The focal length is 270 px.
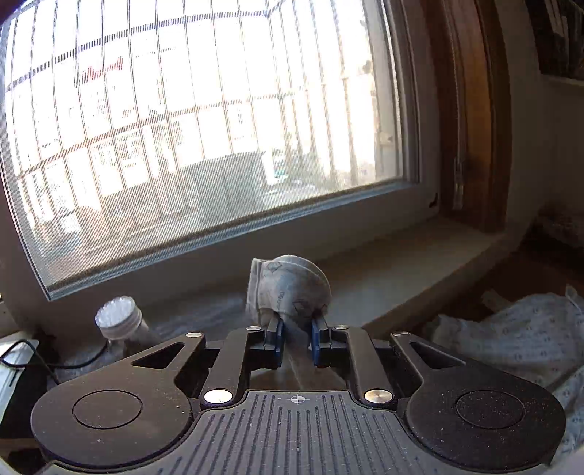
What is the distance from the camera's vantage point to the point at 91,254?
256mm

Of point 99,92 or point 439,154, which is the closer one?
point 99,92

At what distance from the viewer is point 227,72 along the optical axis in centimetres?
26.2

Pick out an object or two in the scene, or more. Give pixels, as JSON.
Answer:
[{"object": "window", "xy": [204, 128]}]

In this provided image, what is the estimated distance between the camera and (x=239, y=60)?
0.262 m

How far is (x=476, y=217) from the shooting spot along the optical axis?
381 mm

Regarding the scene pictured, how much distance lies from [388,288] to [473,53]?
373 mm

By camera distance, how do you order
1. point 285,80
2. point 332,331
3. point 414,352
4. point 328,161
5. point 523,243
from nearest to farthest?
point 414,352 < point 332,331 < point 285,80 < point 328,161 < point 523,243

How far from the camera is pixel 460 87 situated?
31.2 centimetres

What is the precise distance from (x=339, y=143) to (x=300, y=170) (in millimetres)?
71

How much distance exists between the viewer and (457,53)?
0.935ft

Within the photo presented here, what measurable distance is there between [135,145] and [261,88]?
0.530 feet

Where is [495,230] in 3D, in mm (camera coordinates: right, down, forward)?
(337, -31, 376)

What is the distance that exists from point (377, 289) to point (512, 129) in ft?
1.125

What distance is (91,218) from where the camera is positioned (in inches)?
9.72

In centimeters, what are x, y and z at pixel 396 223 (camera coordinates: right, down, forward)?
(15.4, -4.0, 41.1)

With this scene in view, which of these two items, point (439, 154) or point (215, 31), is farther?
point (439, 154)

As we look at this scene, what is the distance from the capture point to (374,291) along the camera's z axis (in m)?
0.294
